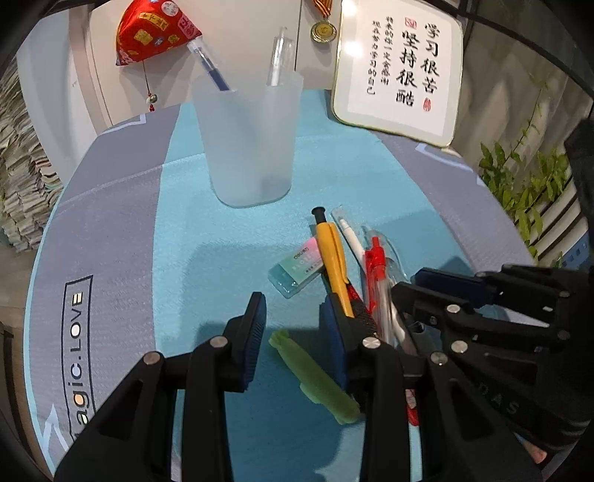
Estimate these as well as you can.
Q: How much jaw opening does the pastel eraser require (mm)?
A: around 21 millimeters
Q: How long is the pastel eraser from one end to the other (mm)?
A: around 35 millimeters
Q: How far is the framed calligraphy board at x=401, y=70 from the blue pen at x=208, y=64 (mm)?
A: around 249 millimeters
Q: which is nearer, the frosted plastic cup or the framed calligraphy board
A: the frosted plastic cup
Q: For the red pen at x=375, y=267 and the white pen at x=353, y=241, whose distance to the camera is larger?
A: the white pen
Q: What distance separates the frosted plastic cup at x=249, y=141 from the white pen at x=353, y=241 (mm)?
A: around 98 millimeters
